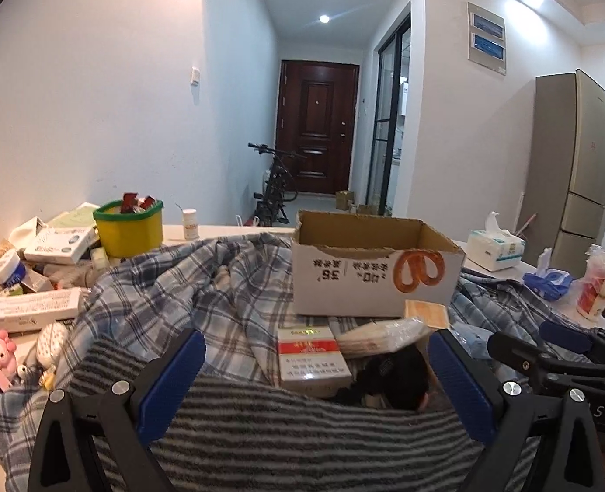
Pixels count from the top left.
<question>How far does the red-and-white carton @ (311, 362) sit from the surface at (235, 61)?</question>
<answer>212.9 cm</answer>
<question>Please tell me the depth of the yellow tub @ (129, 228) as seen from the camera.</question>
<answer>39.7 cm</answer>
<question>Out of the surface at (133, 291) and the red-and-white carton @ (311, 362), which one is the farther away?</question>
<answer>the surface at (133, 291)</answer>
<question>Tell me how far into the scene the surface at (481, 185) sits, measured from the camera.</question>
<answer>146.9 cm</answer>
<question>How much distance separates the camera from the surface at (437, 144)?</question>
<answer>140.2 cm</answer>
